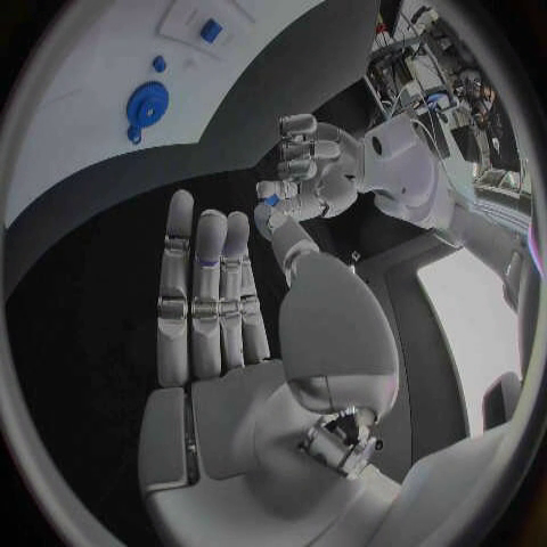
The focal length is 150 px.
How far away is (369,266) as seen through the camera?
268.7cm

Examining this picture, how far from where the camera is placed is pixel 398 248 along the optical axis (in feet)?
7.762

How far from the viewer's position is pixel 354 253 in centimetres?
297.3

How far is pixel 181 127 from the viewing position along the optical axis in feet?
0.659

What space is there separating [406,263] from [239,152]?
2874mm

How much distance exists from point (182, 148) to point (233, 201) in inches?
27.49

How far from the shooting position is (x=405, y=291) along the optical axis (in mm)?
1739

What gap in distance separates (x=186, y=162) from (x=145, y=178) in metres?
0.107

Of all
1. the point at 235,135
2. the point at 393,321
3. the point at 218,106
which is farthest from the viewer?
the point at 393,321

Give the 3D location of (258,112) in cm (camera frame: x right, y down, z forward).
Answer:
(-3.0, -32.4, 30.5)

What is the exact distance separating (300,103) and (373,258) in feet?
10.361

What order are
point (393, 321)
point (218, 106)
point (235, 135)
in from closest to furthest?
1. point (218, 106)
2. point (235, 135)
3. point (393, 321)

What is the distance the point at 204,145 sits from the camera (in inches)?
11.74

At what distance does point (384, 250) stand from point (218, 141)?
11.106 ft

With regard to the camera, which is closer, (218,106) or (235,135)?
(218,106)

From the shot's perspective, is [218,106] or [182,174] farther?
[182,174]

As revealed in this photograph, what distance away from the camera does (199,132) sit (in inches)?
9.81

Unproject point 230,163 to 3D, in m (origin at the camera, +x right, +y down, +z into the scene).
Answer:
(-0.138, -0.310, 0.480)

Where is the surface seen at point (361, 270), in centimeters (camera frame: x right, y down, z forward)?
(184.4, -4.8, 277.5)

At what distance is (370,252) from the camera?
2846 millimetres

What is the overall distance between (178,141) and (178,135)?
0.018 meters

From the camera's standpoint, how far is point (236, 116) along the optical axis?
278mm
